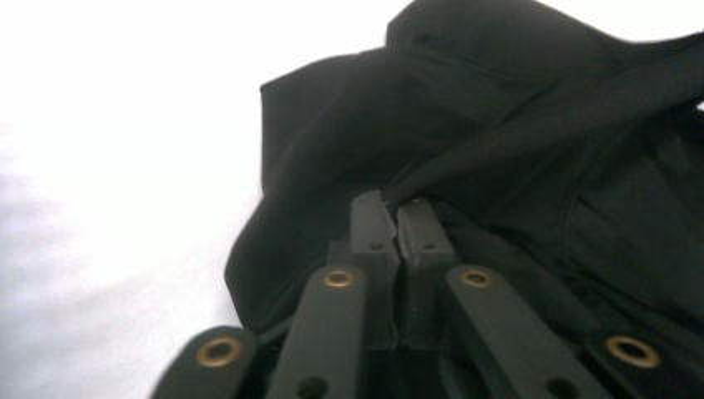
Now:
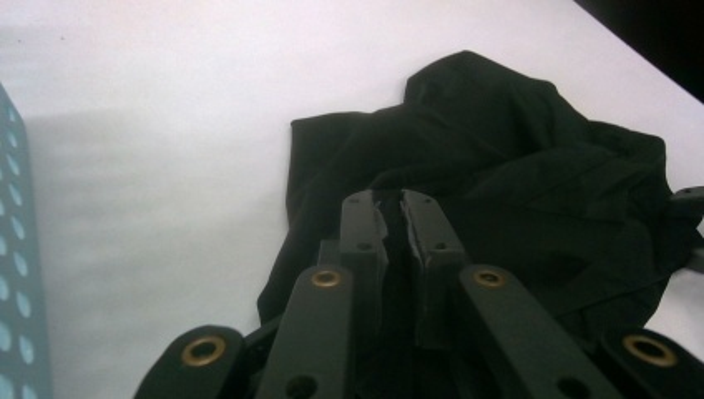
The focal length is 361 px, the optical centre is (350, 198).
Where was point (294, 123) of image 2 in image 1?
[265, 88]
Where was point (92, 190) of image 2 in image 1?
[26, 185]
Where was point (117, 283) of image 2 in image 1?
[58, 288]
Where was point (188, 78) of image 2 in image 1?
[135, 50]
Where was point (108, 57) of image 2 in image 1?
[40, 34]
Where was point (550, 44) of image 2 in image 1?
out of view
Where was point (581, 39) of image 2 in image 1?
out of view
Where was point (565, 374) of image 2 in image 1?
on the gripper
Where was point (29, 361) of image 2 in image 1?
out of view
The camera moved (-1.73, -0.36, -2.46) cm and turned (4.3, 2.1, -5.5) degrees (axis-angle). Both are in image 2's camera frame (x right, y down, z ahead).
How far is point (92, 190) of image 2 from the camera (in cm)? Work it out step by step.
Same point in image 1: (26, 185)
Lens distortion: small
With the camera's turn undone = (26, 185) rotated by (-4.3, -2.1, 5.5) degrees = (4, 179)
Shift in x = 4 - 92 = -88 px
Pixels from centre = 4 - 350 = -346 px
Depth = (focal length * move right - pixels from centre * move ahead) / shift = (361 * (-1.73) - (-346) * (-2.46)) / (-88) = (-624.53 - 851.16) / (-88) = -1475.69 / (-88) = 16.8 cm
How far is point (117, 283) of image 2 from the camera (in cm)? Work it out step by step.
Same point in image 1: (58, 288)
Lens distortion: small
With the camera's turn undone = (58, 288) rotated by (-4.3, -2.1, 5.5) degrees = (20, 290)
Shift in x = 20 - 117 = -97 px
Pixels from centre = 20 - 350 = -330 px
Depth = (focal length * move right - pixels from centre * move ahead) / shift = (361 * (-1.73) - (-330) * (-2.46)) / (-97) = (-624.53 - 811.8) / (-97) = -1436.33 / (-97) = 14.8 cm
